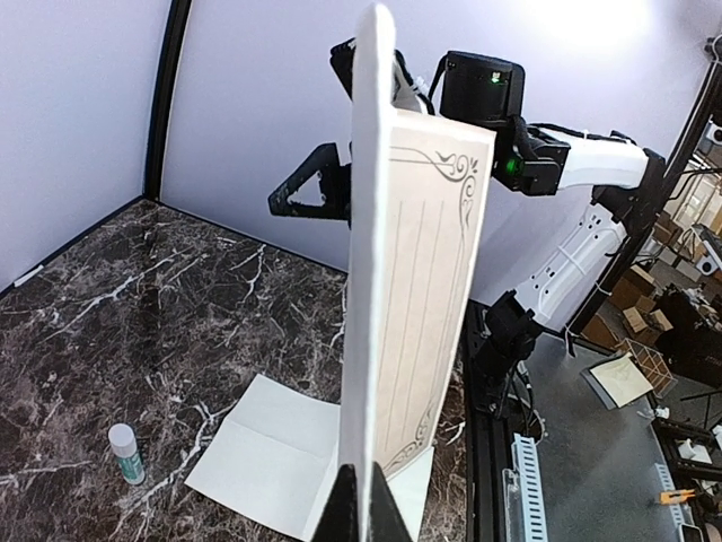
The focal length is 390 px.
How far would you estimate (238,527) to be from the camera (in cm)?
31.6

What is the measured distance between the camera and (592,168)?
14.37 inches

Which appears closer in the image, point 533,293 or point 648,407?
point 533,293

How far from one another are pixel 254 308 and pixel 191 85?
0.480 meters

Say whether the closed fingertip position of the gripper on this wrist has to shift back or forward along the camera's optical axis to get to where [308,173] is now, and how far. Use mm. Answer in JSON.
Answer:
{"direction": "forward", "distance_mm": 202}

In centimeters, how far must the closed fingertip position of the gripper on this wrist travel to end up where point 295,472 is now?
34.4

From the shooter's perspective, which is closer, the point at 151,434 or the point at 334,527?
the point at 334,527

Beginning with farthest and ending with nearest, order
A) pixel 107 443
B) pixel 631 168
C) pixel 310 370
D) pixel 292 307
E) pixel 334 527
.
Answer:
pixel 292 307, pixel 310 370, pixel 631 168, pixel 107 443, pixel 334 527

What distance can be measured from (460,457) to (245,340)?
0.340 metres

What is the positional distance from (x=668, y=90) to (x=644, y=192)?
0.324 metres

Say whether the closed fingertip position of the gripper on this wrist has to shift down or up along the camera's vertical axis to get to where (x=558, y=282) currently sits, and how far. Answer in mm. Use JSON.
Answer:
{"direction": "up", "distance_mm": 39}

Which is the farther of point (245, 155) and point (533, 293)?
point (245, 155)

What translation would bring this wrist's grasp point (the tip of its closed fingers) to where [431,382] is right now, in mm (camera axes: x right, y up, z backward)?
(37, -1, -94)

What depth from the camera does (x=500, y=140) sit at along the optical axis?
1.078 ft

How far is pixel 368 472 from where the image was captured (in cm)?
8.0

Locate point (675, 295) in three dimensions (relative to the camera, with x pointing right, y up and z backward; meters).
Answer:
(2.968, -0.208, -2.689)

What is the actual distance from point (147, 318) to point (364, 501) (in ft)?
1.688

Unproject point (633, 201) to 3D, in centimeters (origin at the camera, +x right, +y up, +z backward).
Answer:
(38.0, 9.6, -42.1)

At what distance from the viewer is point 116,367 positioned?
41.3 centimetres

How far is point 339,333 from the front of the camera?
601 millimetres

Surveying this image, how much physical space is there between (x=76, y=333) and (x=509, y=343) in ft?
2.011

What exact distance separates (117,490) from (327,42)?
720 mm

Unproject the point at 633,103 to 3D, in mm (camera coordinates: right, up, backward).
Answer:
(518, 311, -534)

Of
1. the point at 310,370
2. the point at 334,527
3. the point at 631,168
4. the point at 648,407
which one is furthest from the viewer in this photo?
the point at 648,407

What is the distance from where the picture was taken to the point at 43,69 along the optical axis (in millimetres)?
373

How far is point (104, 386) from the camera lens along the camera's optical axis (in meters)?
0.384

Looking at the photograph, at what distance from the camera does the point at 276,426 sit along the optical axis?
16.94 inches
